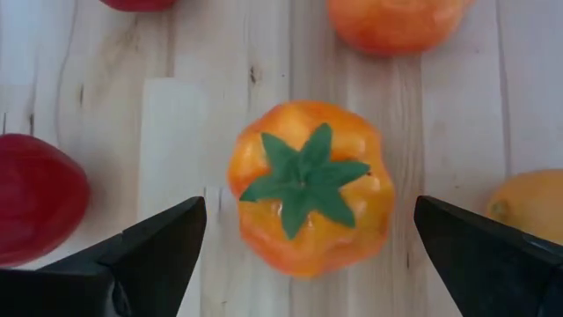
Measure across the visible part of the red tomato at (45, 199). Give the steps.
True span ~ 5.9 cm
Endpoints: (45, 143), (45, 254)
Span in pixels = 254 - 143 = 111 px
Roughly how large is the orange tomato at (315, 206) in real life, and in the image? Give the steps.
True span ~ 7.2 cm
Endpoints: (289, 102), (332, 270)
Span in pixels = sqrt((332 - 289)**2 + (270 - 102)**2) = 173 px
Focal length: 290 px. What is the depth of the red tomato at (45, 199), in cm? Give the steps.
Distance = focal length * true span / span in pixels = 290 * 5.9 / 111 = 15.4 cm
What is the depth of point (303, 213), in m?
0.107
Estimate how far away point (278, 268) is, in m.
0.120
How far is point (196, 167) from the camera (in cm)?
17.8
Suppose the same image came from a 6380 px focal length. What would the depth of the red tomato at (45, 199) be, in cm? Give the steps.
Distance = focal length * true span / span in pixels = 6380 * 5.9 / 111 = 339.1 cm
